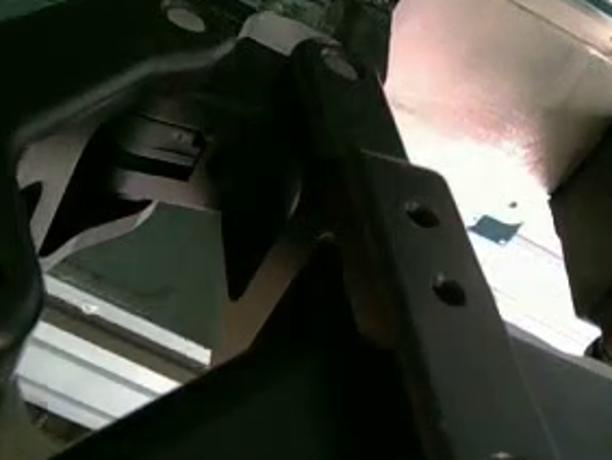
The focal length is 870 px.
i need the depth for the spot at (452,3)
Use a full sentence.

In camera coordinates, the spot at (452,3) has a depth of 13.0 centimeters.

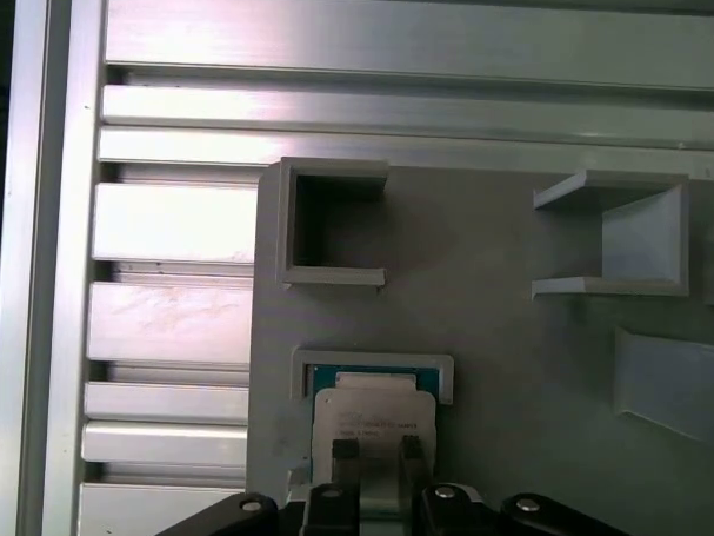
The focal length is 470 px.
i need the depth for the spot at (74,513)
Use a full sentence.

In camera coordinates, the spot at (74,513) has a depth of 18.1 centimeters.

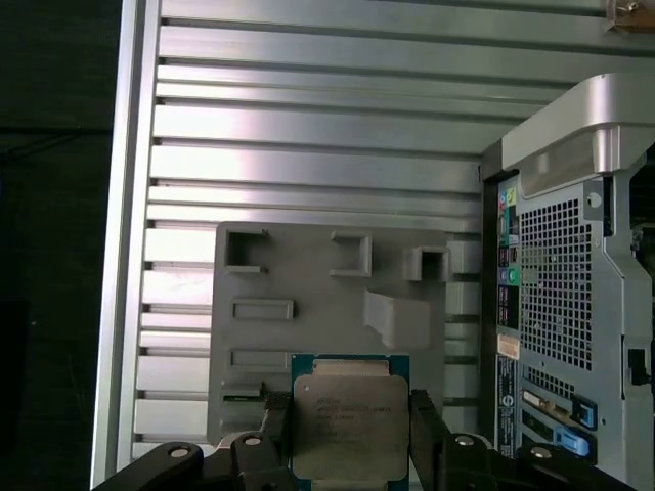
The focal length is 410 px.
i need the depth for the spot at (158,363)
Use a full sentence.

In camera coordinates, the spot at (158,363) has a depth of 37.8 centimeters.

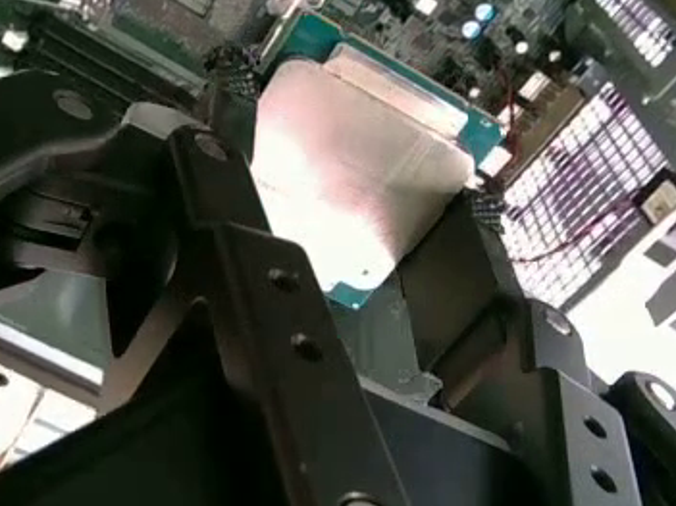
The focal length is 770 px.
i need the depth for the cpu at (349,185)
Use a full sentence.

In camera coordinates, the cpu at (349,185) has a depth of 14.6 centimeters.

